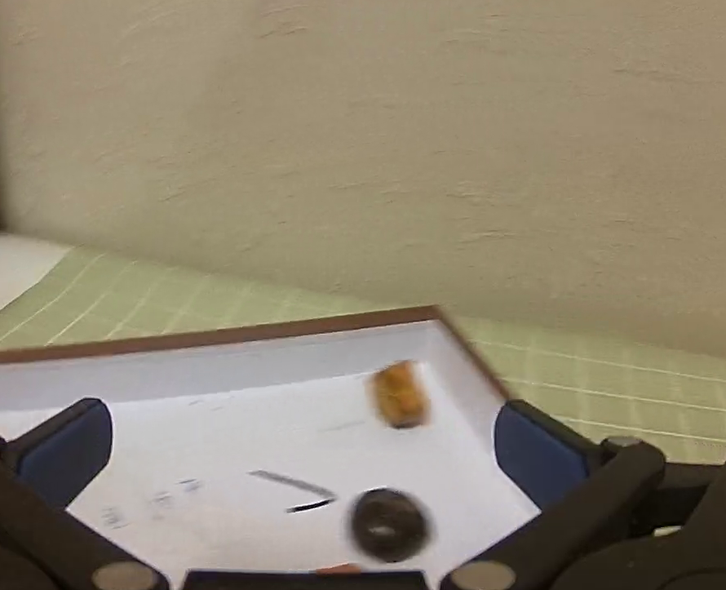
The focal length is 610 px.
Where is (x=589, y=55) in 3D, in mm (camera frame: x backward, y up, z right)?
(-389, 168, 165)

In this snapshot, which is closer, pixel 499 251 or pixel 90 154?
pixel 499 251

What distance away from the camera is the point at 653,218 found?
0.430m

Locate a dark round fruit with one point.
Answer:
[391, 525]

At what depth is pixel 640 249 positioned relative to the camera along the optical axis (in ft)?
1.453

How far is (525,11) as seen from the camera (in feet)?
1.267

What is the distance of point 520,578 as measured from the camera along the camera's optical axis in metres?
0.064

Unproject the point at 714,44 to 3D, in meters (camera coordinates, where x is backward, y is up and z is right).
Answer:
(-0.359, 0.175, 0.259)

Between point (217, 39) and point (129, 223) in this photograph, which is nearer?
point (217, 39)

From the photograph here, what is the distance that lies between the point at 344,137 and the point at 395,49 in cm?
8.0

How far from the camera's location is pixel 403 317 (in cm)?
39.4

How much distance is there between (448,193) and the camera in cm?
46.2

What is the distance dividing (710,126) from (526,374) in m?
0.231

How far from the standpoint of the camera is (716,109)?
1.248 feet

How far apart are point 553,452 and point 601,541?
1.55 inches

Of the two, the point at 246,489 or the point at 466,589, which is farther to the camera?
the point at 246,489

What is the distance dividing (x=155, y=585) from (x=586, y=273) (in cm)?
45.3

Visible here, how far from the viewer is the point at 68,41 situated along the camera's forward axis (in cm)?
47.1

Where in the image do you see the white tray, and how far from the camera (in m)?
(192, 359), 0.359 m
